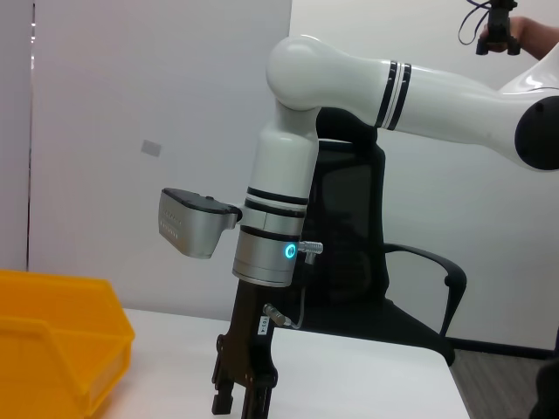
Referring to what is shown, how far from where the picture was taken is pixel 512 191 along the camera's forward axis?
2.56 m

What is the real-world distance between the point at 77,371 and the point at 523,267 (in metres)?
2.49

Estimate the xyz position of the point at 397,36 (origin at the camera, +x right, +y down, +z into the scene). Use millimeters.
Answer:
(569, -804, 2452)

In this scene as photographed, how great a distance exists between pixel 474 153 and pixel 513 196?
0.28 meters

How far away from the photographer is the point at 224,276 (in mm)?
869

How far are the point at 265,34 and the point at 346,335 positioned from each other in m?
1.04

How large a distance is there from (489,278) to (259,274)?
7.897ft

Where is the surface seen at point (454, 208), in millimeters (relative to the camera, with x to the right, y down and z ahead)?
(878, -16, 2590)

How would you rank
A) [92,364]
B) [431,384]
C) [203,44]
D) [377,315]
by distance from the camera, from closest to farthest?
[92,364] → [431,384] → [203,44] → [377,315]

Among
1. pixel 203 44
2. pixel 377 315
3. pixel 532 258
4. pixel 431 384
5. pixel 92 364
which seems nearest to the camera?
pixel 92 364

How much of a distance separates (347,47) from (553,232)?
4.360 ft

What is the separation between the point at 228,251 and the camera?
862 mm

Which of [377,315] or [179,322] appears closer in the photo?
[179,322]

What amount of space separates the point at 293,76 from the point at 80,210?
20.71 inches

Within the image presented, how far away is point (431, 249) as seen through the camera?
8.653ft

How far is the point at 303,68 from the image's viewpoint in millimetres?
479

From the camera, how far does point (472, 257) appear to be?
2632mm

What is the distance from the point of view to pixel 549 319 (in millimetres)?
2667

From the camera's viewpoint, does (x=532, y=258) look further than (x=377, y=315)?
Yes

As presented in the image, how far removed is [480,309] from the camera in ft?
8.80

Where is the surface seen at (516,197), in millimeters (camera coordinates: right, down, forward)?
(1163, -66, 2566)

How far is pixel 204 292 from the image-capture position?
0.88 meters

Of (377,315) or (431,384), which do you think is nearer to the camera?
(431,384)
